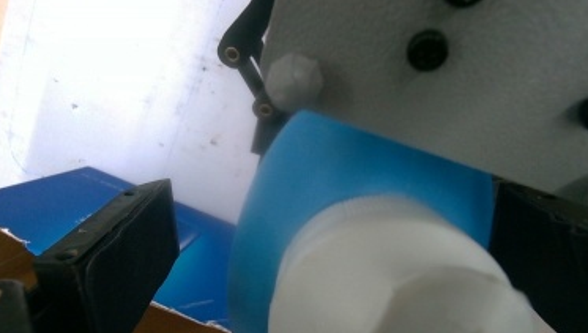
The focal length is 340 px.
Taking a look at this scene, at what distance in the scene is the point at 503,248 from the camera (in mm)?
82

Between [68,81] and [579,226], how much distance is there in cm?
43.4

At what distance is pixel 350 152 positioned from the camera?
7.1 centimetres

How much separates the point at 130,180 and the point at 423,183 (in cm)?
37.8

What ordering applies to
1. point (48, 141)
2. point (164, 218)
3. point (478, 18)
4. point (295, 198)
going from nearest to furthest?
1. point (478, 18)
2. point (295, 198)
3. point (164, 218)
4. point (48, 141)

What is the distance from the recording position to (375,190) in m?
0.066

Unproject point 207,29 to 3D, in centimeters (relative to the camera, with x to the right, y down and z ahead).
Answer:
(-8.8, -13.9, 34.6)

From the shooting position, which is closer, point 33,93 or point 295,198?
point 295,198

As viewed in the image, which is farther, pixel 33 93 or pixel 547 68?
pixel 33 93

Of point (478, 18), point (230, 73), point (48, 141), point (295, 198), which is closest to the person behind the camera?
point (478, 18)

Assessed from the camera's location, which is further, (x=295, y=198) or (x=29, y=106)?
(x=29, y=106)

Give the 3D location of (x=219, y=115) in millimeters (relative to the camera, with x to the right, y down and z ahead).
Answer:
(-79, -53, 363)

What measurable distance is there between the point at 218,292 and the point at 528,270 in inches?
8.95

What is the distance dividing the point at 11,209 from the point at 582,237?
1.080 ft

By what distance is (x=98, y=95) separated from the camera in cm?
36.6

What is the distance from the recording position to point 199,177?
0.377 meters

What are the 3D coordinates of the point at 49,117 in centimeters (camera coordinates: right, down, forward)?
(-26.9, -5.4, 37.3)

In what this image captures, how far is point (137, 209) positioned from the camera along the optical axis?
0.080m

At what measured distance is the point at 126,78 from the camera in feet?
1.183

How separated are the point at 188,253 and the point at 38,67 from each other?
26.5cm

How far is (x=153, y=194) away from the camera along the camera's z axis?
8.7 cm

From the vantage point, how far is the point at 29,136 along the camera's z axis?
1.242ft
